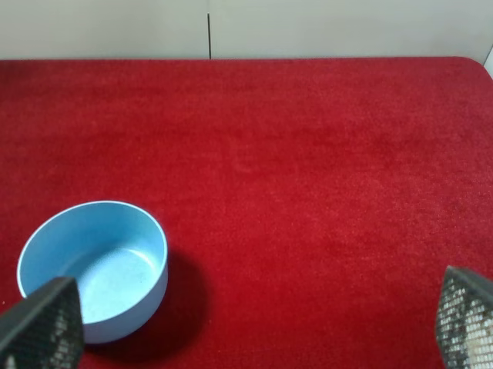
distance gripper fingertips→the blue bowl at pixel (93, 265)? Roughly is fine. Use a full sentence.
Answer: Distance from the claw tips to the blue bowl is estimated at 34 cm.
